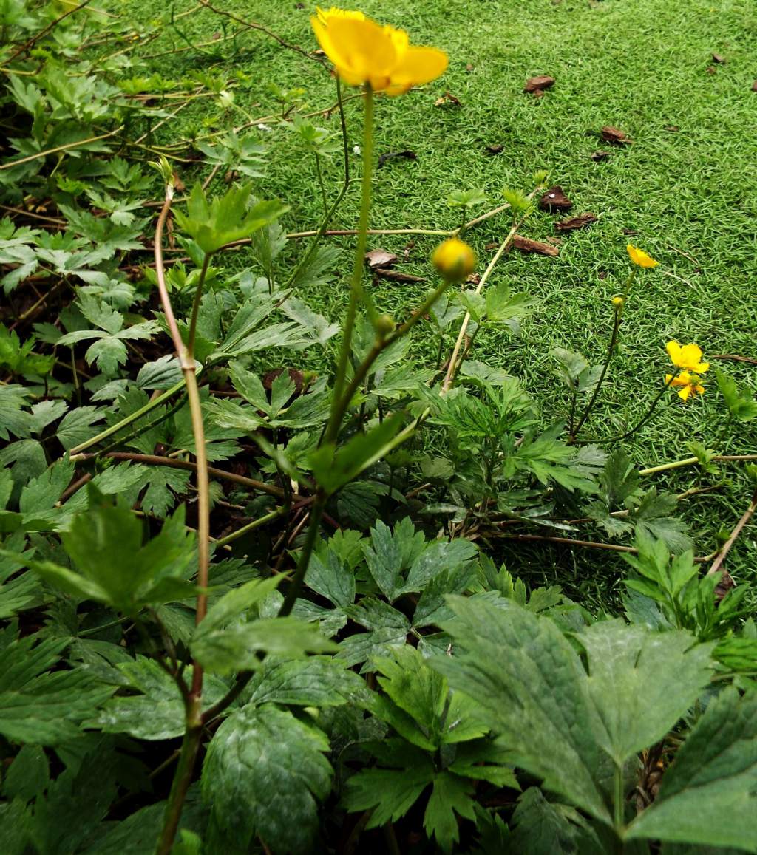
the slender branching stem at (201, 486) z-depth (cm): 19.8
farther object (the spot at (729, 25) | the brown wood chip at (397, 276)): spot at (729, 25)
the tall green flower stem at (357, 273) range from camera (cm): 15.5
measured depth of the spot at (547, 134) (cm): 60.1
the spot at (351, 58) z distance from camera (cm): 16.1
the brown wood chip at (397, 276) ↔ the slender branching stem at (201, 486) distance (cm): 32.4
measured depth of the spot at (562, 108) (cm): 62.5
